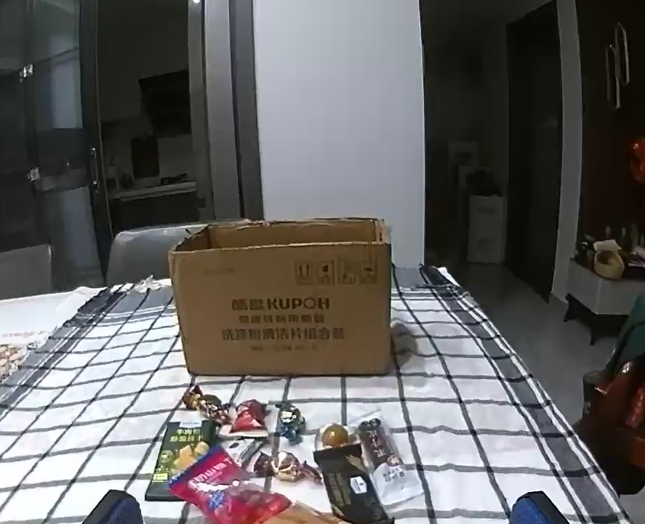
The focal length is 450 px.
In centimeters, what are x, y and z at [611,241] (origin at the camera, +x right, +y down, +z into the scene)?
(156.8, -19.3, 210.5)

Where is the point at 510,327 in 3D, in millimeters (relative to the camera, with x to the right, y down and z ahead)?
(1070, 338, 2385)

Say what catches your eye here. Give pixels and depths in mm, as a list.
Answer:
- red packet [231,491]: 278 mm
- checked tablecloth [465,411]: 402 mm
- open cardboard box [283,309]: 463 mm
- white bar [385,456]: 323 mm
- green packet [180,456]: 329 mm
- black bar [353,483]: 301 mm

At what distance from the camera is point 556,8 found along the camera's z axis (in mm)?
2303

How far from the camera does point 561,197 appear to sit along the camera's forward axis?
8.521 feet

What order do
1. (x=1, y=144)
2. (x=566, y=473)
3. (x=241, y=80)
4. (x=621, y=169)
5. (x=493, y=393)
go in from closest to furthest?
(x=566, y=473), (x=493, y=393), (x=241, y=80), (x=1, y=144), (x=621, y=169)

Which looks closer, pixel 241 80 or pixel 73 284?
pixel 241 80

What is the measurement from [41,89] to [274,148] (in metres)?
1.143

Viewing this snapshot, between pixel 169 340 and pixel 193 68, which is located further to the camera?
pixel 193 68

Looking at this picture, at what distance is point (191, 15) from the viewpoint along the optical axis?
170.8 centimetres

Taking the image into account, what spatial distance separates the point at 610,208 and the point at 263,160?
2.029 m

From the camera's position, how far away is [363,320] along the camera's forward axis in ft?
1.516

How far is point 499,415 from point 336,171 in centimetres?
131.7

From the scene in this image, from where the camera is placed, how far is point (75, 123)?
1.671m

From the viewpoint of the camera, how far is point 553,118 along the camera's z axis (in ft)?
8.666

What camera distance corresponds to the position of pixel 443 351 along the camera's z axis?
1.737 feet

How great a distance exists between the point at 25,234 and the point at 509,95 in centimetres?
351.4

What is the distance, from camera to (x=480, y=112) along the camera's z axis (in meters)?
3.592
